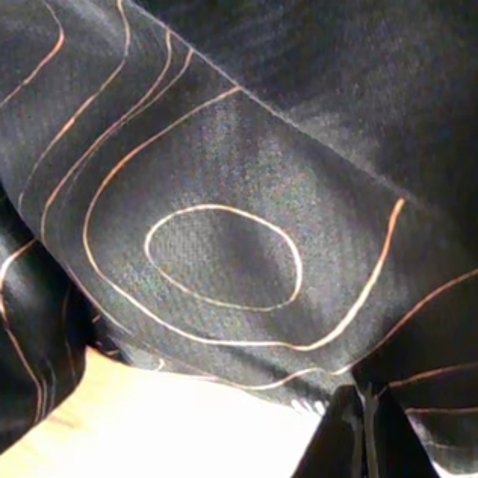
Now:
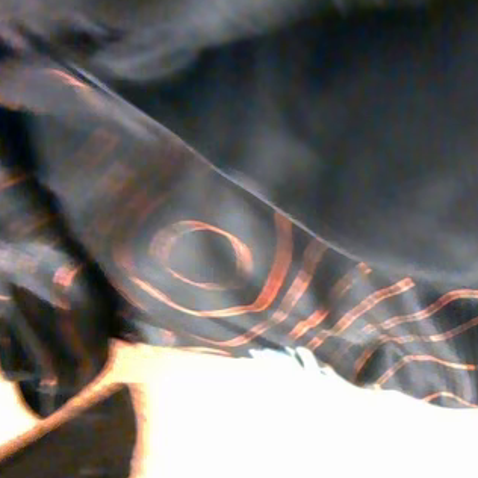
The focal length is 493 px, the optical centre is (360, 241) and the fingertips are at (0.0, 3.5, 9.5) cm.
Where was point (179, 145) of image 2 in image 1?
[177, 52]
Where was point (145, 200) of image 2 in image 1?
[117, 149]
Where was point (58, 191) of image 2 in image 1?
out of view
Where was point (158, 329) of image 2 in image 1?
[142, 352]
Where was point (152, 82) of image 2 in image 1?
out of view
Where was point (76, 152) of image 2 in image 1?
out of view
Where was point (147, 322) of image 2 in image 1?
[126, 342]
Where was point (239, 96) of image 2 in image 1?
out of view
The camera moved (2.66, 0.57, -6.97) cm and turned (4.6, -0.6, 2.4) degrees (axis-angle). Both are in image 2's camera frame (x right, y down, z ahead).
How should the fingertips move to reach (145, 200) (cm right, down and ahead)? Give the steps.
In image 1: (117, 149)
Lens distortion: small
Corrected for the turn = (117, 149) rotated by (-4.6, 0.6, -2.4) degrees = (123, 200)
Parallax in x = 123 − 145 = -22 px
Pixels from centre = 123 − 360 = -237 px
Depth = (focal length × move right − pixels from centre × move ahead) ÷ parallax = (493 × 2.66 − (-237) × (-6.97)) ÷ (-22) = (1311.38 − 1651.89) ÷ (-22) = -340.51 ÷ (-22) = 15.5 cm
Right of the camera = (x − centre x) × depth ÷ focal length = (145 − 360) × 15.5 ÷ 493 = -6.8 cm
Down from the camera = (y − centre y) × depth ÷ focal length = (200 − 241) × 15.5 ÷ 493 = -1.3 cm
From the fingertips = (right, down, depth) − fingertips = (-6.8, -1.3, 15.5) − (0.0, 3.5, 9.5) = (-6.8, -4.8, 6.0) cm
Would closing now pinch that exact spot? no
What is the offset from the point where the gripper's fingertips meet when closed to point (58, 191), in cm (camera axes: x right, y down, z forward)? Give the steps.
In image 1: out of view, so can't triangulate
Estimated depth ≈ 17.8 cm
Right of the camera = (x − centre x) × depth ÷ focal length = (58 − 360) × 17.8 ÷ 493 = -10.9 cm
Down from the camera = (y − centre y) × depth ÷ focal length = (191 − 241) × 17.8 ÷ 493 = -1.8 cm
From the fingertips = (right, down, depth) − fingertips = (-10.9, -1.8, 17.8) − (0.0, 3.5, 9.5) = (-10.9, -5.3, 8.3) cm
Would closing now pinch that exact spot? no
